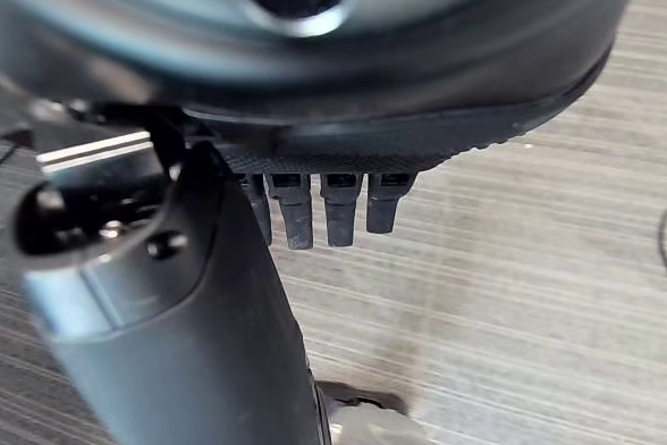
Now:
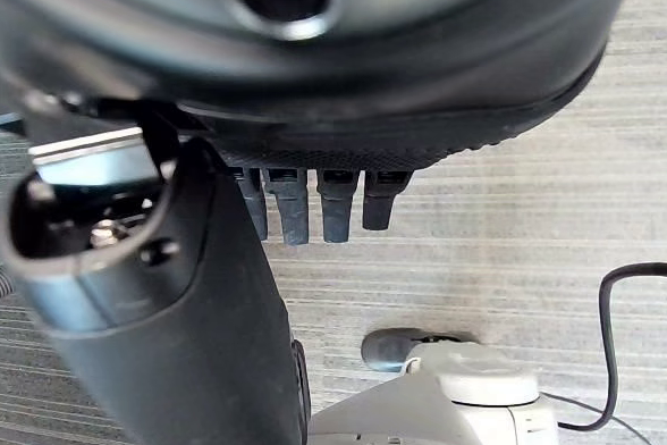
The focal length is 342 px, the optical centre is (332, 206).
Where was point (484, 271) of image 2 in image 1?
[424, 342]
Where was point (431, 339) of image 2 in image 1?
[355, 402]
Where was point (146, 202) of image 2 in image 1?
moved
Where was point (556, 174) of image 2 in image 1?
[511, 260]
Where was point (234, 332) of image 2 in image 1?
on the gripper
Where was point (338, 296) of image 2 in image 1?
hidden
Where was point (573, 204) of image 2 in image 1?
[521, 294]
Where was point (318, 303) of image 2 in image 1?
hidden
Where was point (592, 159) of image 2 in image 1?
[549, 253]
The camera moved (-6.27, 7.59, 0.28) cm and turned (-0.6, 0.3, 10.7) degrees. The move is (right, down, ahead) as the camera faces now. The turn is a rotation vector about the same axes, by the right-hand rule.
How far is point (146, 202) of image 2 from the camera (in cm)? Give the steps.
Same point in image 1: it moved, so can't triangulate
Depth by eye ~ 5.4 cm
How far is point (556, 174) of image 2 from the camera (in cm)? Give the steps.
Same point in image 1: (511, 260)
Lens distortion: small
Without the rotation = (511, 260) rotated by (0.6, -0.3, -10.7) degrees = (515, 222)
Disparity in y = 222 - 174 = 48 px
Pixels from centre = 222 - 206 = 16 px
Depth = (focal length * move down - pixels from centre * move ahead) / disparity = (342 * 7.59 - 16 * 0.28) / 48 = (2595.78 - 4.48) / 48 = 2591.3 / 48 = 54.0 cm
